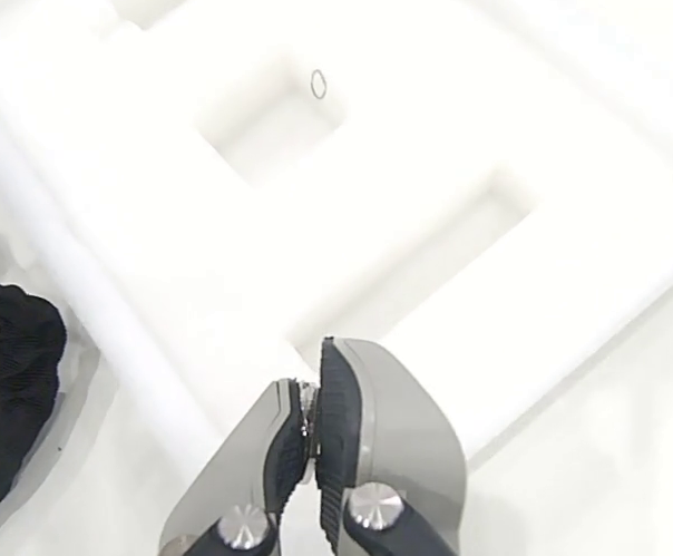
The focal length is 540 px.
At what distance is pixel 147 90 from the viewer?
24.8 cm

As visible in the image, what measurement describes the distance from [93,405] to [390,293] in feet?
0.489

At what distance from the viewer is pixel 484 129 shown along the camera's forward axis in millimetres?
215

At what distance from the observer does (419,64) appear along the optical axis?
23.1cm

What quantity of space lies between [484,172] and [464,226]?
0.072 feet

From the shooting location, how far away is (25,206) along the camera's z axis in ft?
0.744

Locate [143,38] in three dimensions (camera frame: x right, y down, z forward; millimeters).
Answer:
(-88, -106, 259)

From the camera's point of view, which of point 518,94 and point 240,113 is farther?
point 240,113

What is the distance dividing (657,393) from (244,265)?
0.540 ft

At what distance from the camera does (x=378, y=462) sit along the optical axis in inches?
3.42

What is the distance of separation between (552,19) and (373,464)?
196 millimetres

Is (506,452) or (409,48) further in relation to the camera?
(409,48)

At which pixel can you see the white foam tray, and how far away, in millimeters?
(639, 177), 193 millimeters

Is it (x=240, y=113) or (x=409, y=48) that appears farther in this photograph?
(x=240, y=113)

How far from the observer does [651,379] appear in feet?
0.646

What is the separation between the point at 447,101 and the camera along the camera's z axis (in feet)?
0.730

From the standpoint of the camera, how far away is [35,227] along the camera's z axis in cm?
22.3

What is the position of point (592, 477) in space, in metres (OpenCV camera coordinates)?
(0.095, 0.074, 0.189)
